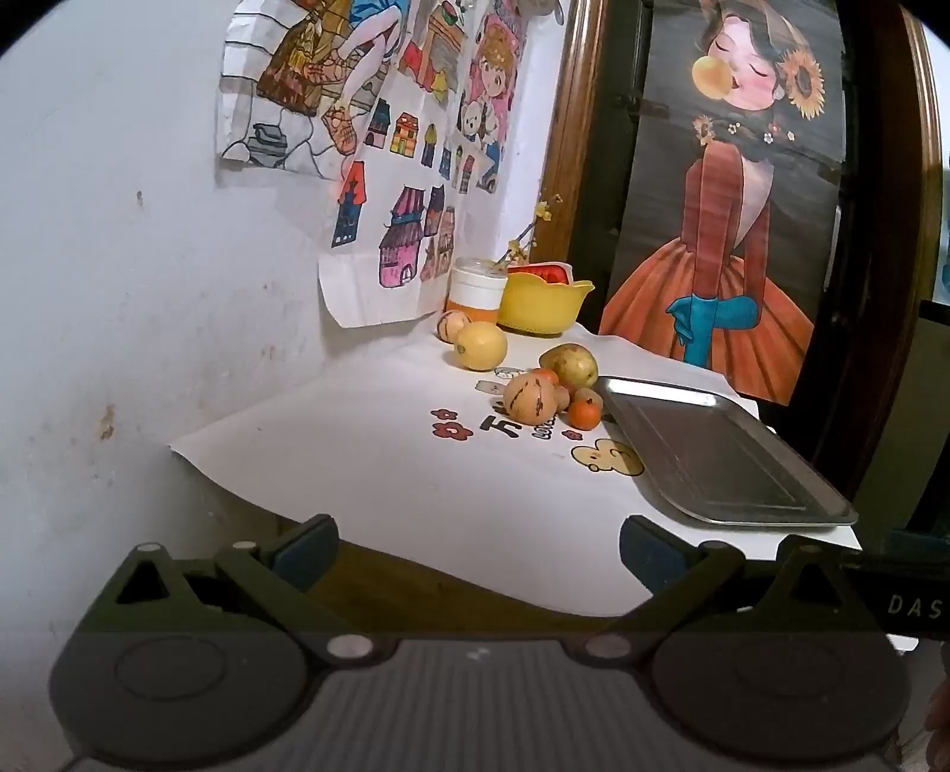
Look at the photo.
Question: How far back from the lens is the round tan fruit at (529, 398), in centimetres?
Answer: 35.5 cm

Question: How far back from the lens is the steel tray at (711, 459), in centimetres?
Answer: 36.1 cm

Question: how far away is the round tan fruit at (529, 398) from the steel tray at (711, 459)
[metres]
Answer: 0.179 m

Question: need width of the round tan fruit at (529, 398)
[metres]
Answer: 0.043 m

